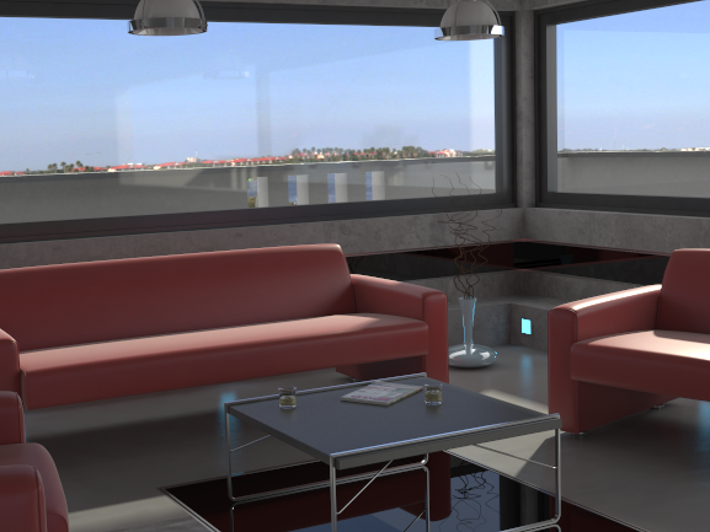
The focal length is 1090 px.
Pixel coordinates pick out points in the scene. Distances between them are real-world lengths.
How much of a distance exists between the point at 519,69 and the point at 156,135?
9.60 feet

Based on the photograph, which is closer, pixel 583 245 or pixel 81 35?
pixel 81 35

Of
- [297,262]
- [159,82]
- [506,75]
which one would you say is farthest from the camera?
[506,75]

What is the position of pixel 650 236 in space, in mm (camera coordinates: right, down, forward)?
(1955, -197, 7351)

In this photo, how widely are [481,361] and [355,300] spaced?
1.01 meters

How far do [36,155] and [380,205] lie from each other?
251 centimetres

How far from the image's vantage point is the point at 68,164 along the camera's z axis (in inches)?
268

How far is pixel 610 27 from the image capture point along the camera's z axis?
25.5 ft

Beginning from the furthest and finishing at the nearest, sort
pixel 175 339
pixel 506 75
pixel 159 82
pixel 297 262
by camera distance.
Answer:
pixel 506 75 → pixel 159 82 → pixel 297 262 → pixel 175 339

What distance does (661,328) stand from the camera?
19.3ft

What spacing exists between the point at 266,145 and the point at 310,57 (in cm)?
71

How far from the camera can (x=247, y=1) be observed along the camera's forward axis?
7196 mm

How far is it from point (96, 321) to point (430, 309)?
185 cm

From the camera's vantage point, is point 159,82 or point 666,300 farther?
point 159,82

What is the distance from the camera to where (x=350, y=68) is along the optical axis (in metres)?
7.76

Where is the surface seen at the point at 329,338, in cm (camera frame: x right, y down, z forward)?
(-14, 38, 574)

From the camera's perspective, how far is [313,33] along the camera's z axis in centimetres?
759

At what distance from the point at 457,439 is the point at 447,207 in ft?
14.2

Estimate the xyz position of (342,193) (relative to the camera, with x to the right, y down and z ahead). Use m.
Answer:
(-0.09, -0.52, 7.82)

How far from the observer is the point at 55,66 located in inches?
264

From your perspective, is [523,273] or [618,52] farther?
[523,273]

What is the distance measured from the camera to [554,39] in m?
8.29

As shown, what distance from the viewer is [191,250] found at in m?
7.11
